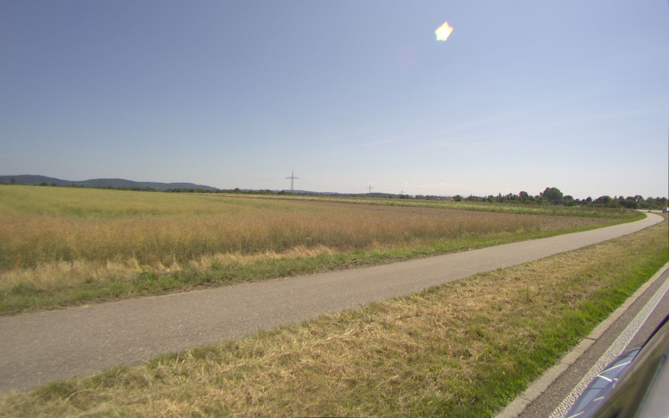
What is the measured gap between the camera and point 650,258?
986 cm

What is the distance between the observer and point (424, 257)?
11959 mm

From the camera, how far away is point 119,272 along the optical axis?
7.50 m

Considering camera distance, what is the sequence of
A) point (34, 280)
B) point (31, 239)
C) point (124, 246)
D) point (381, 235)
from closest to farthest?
point (34, 280)
point (31, 239)
point (124, 246)
point (381, 235)

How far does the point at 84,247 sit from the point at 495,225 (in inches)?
754

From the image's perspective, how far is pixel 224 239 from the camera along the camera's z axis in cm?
935

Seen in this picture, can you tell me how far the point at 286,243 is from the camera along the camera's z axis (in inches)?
492

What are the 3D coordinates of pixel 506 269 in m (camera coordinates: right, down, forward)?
(4.58, 1.62, 8.99)

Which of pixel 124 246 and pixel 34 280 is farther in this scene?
pixel 124 246

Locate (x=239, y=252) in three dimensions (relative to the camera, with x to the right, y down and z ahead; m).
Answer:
(-2.88, 1.45, 11.05)

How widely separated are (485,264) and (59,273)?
36.4 ft

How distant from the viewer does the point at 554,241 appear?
18.1 meters

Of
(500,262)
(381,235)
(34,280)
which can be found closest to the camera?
(34,280)

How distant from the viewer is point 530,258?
12.0m

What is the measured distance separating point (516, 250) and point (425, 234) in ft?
12.0

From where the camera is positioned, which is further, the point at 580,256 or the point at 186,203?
the point at 186,203

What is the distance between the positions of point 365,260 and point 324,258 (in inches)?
54.0

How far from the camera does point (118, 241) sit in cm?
828

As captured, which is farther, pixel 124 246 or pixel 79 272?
pixel 124 246

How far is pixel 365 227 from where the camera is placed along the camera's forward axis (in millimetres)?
13240

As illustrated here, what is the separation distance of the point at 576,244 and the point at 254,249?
1550 centimetres

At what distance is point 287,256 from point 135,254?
389 centimetres

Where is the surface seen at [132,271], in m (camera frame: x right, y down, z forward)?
(-4.37, 1.42, 7.67)
